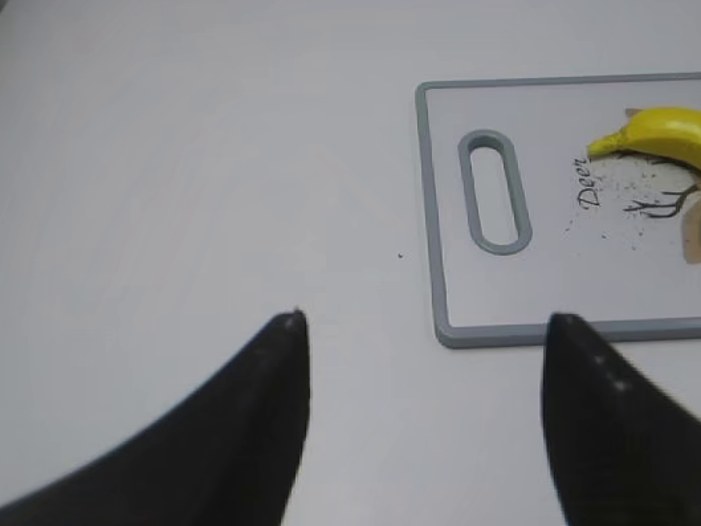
What is the separation between the fingertips and the cutting board located at [627, 241] (inches)? Digits only.
13.1
